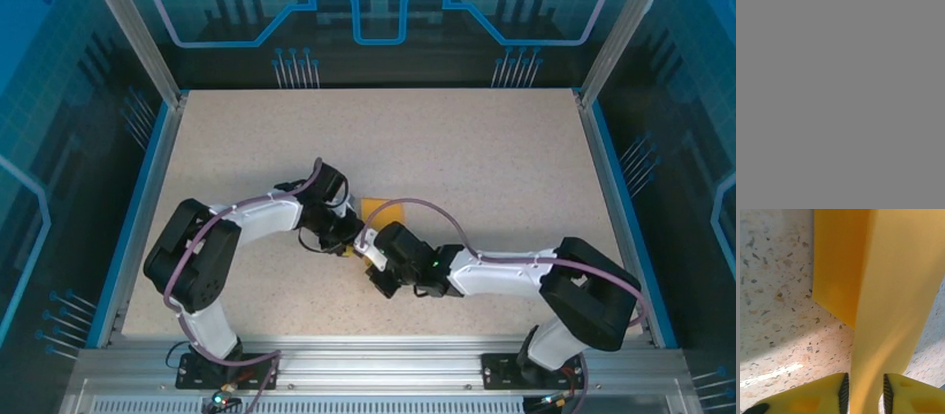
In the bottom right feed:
Side of the sheet @ x=905, y=262 with respect to the end effector: left or right? -> For the sheet @ x=905, y=262, it's right.
The sheet @ x=905, y=262 — how far ahead of the fingertips along the approach axis? -> Approx. 3.7cm.
